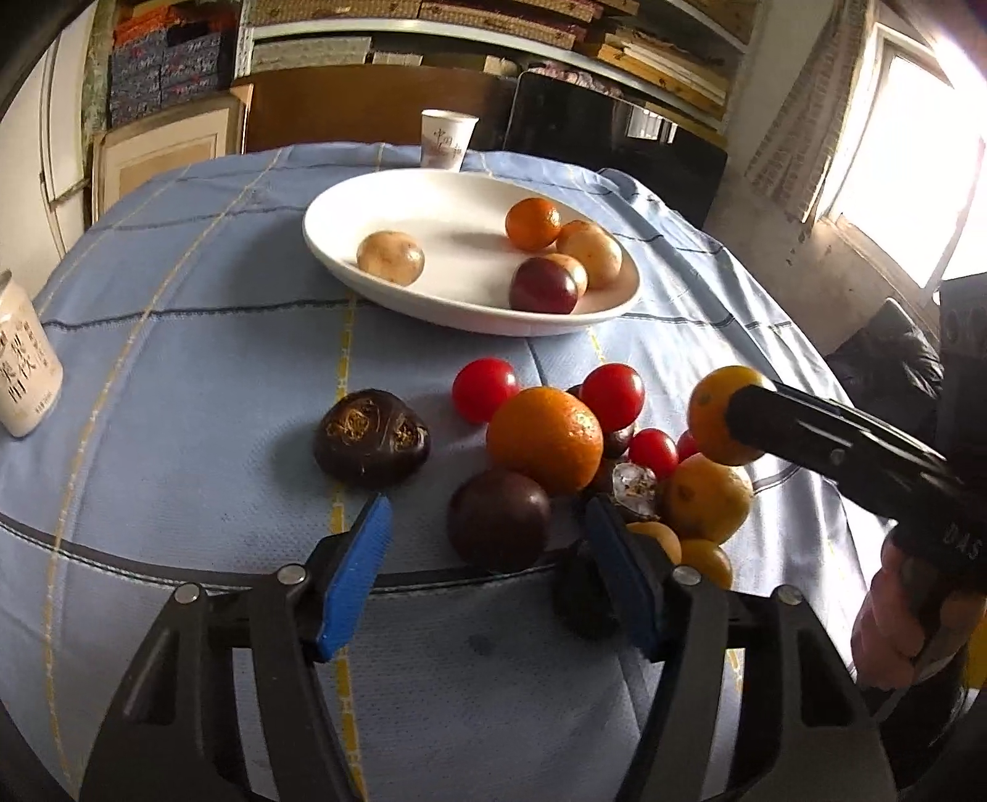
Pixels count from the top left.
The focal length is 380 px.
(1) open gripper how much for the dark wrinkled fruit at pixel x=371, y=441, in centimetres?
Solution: 4.2cm
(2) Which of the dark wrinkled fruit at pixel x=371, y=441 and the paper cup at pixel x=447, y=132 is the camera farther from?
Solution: the paper cup
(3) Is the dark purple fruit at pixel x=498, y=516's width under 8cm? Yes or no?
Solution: yes
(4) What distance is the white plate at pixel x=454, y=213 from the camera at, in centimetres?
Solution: 32.4cm
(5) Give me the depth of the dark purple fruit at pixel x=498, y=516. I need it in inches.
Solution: 4.8in
